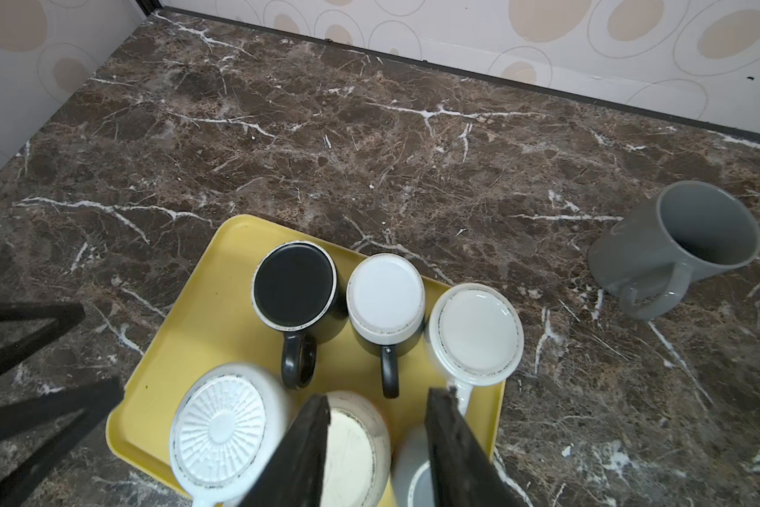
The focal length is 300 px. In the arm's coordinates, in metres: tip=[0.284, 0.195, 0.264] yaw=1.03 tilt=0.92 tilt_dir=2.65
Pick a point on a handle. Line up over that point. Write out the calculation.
Handle: pixel (298, 346)
Where the gripper would land: (387, 397)
Gap right in the picture ~ -0.077 m
Gap up in the picture ~ 0.038 m
Picture right, in the arm's axes = (cos(yaw), sin(yaw)) = (cos(1.03), sin(1.03)) = (0.515, 0.857)
Picture up, in the arm's axes = (-sin(yaw), cos(yaw)) = (-0.857, 0.515)
Move = gap right * picture right + gap up * picture up = -0.077 * (0.515, 0.857) + 0.038 * (-0.857, 0.515) = (-0.072, -0.046) m
New position = tip + move = (0.284, 0.195) + (-0.072, -0.046) = (0.212, 0.149) m
Length of the move = sqrt((-0.072)**2 + (-0.046)**2) = 0.085 m
Lined up before the move (within 0.02 m)? 0.085 >= 0.02, so no
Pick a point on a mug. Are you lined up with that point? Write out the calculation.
Mug: pixel (689, 235)
Where the gripper would land: (387, 397)
Gap right in the picture ~ 0.312 m
Gap up in the picture ~ 0.137 m
Picture right, in the arm's axes = (cos(yaw), sin(yaw)) = (cos(1.03), sin(1.03)) = (0.515, 0.857)
Picture up, in the arm's axes = (-sin(yaw), cos(yaw)) = (-0.857, 0.515)
Move = gap right * picture right + gap up * picture up = 0.312 * (0.515, 0.857) + 0.137 * (-0.857, 0.515) = (0.043, 0.338) m
New position = tip + move = (0.284, 0.195) + (0.043, 0.338) = (0.327, 0.533) m
Length of the move = sqrt(0.043**2 + 0.338**2) = 0.341 m
Lined up (within 0.02 m)? 0.341 >= 0.02, so no
